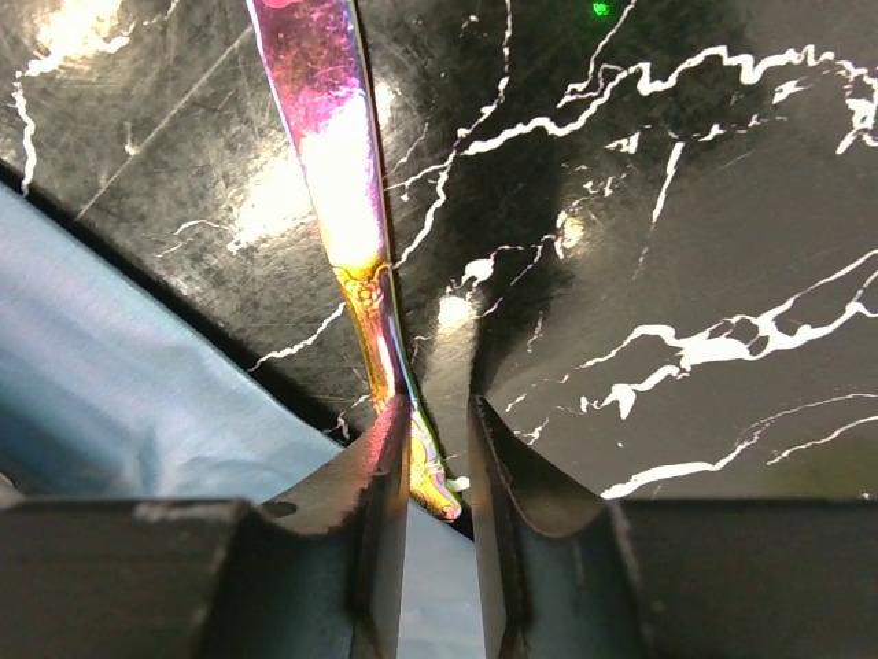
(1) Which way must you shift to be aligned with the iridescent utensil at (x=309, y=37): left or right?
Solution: Left!
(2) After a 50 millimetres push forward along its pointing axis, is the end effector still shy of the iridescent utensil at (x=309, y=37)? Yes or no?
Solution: No.
